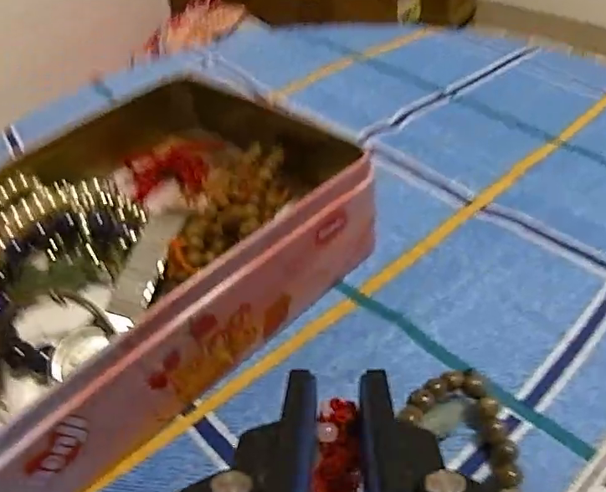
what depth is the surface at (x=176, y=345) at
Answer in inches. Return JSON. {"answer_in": 6.0}
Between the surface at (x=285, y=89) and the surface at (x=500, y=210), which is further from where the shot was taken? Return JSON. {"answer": "surface at (x=285, y=89)"}
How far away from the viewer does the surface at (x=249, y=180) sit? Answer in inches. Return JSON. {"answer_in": 8.9}
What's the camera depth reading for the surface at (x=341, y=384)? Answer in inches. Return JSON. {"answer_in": 6.7}
